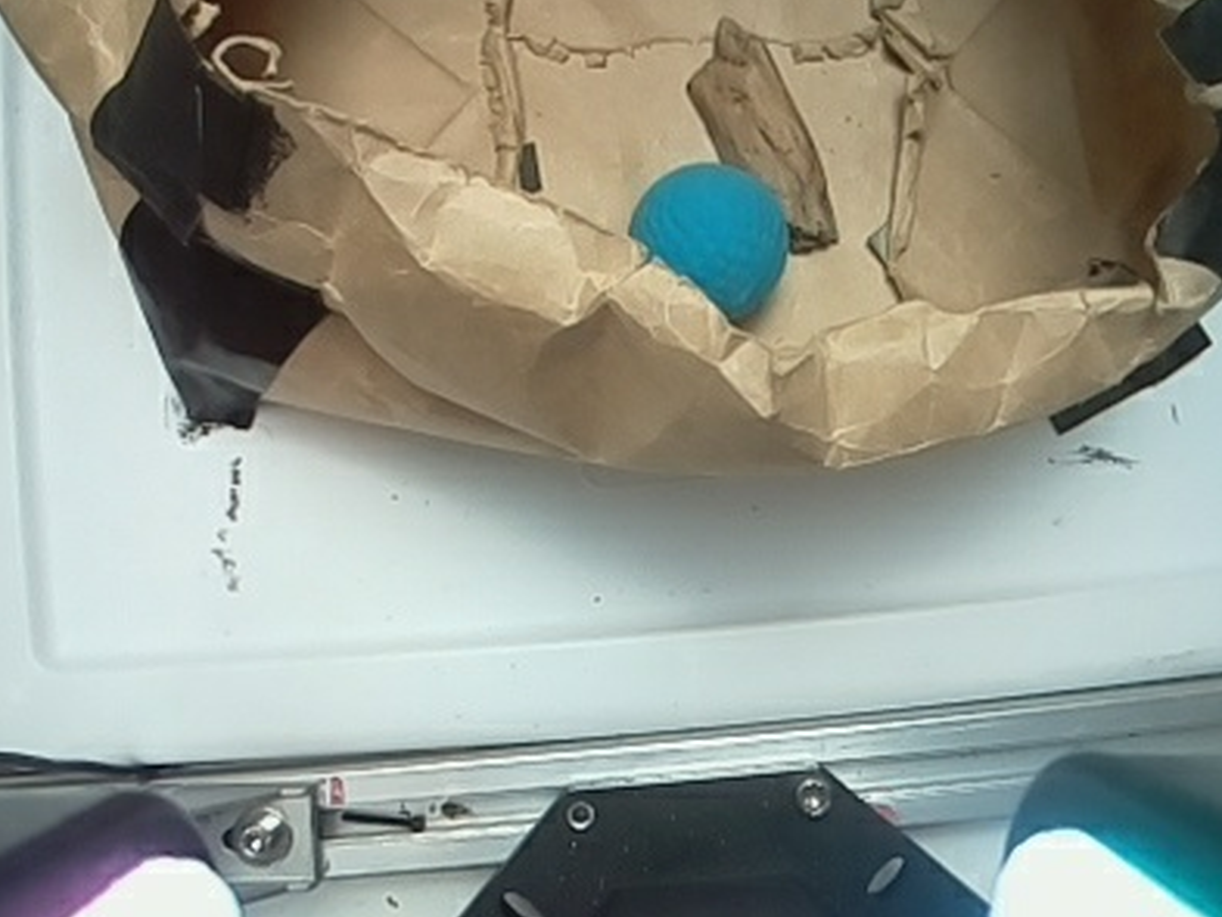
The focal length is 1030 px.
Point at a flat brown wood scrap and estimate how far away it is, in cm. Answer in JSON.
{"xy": [757, 135], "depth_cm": 28.8}
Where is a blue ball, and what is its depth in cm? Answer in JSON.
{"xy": [710, 234], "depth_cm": 25.4}
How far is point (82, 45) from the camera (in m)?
0.19
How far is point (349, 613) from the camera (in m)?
0.28
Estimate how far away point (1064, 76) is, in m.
0.28
